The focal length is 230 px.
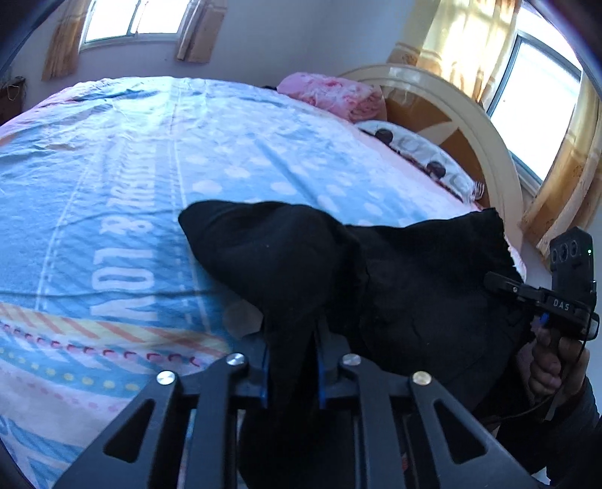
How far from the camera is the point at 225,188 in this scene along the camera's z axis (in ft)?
0.716

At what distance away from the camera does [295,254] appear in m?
0.117

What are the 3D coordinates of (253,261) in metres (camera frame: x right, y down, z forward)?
(-0.020, 0.002, 0.114)

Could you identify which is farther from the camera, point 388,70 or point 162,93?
point 388,70

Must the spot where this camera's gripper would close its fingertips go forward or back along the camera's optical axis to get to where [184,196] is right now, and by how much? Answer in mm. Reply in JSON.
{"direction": "forward", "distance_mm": 58}

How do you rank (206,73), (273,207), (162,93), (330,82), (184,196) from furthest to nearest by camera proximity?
(206,73) → (330,82) → (162,93) → (184,196) → (273,207)

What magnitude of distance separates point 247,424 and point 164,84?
979mm

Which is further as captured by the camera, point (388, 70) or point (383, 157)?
point (388, 70)

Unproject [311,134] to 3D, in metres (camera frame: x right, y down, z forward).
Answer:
(0.043, -0.285, 0.479)

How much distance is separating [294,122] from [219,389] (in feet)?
2.012

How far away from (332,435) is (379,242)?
0.145 m

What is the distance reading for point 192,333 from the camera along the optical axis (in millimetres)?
115

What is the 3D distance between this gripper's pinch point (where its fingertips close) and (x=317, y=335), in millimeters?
36

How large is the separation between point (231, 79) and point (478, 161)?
6.517ft

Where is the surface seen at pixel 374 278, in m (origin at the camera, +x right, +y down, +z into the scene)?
(0.055, 0.014, 0.147)

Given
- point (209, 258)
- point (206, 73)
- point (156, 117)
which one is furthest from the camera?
point (206, 73)

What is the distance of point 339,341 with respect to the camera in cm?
8.9

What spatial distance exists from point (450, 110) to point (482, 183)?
41.5 cm

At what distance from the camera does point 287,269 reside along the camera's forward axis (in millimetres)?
111

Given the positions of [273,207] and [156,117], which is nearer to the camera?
[273,207]

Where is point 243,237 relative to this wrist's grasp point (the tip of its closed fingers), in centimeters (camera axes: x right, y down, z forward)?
(-2.9, -4.6, 0.3)

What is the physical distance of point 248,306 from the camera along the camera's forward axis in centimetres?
14.1

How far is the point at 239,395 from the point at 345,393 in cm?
3.5

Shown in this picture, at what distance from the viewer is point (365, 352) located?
120 millimetres

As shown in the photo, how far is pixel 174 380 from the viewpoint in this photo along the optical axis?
62 mm

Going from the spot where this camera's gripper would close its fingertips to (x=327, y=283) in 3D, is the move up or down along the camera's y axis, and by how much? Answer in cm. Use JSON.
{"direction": "up", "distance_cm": 2.1}

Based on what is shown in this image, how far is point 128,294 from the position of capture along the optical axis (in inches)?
4.34
